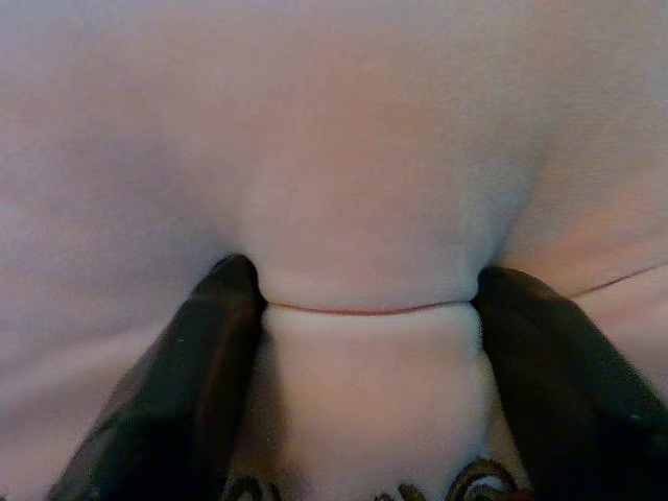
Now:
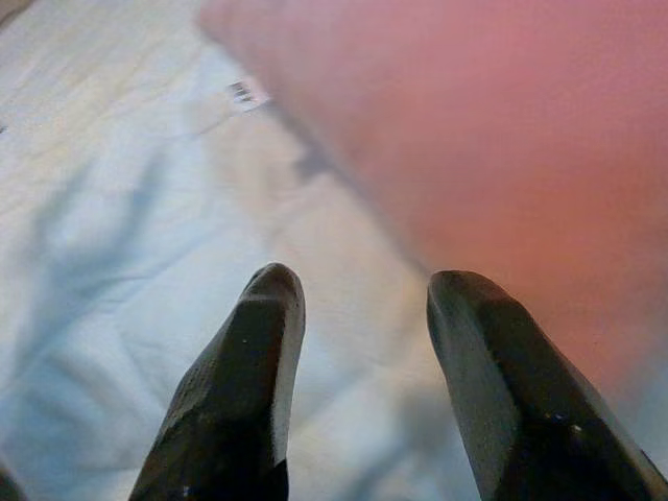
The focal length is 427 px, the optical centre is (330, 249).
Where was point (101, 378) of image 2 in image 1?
out of view
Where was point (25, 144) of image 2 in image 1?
out of view
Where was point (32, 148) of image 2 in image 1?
out of view
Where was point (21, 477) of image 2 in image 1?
out of view
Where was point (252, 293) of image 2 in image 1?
on the gripper
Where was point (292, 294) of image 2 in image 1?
on the gripper
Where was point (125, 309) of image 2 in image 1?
out of view
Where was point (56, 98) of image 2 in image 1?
out of view
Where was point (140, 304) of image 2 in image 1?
out of view
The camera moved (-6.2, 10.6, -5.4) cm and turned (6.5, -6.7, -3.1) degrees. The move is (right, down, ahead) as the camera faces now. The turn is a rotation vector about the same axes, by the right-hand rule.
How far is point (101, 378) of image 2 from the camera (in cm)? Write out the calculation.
In image 1: out of view, so can't triangulate
Depth by eye ≈ 24.0 cm
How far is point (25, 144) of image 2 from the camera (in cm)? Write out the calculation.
In image 1: out of view, so can't triangulate
Depth by eye ≈ 43.9 cm
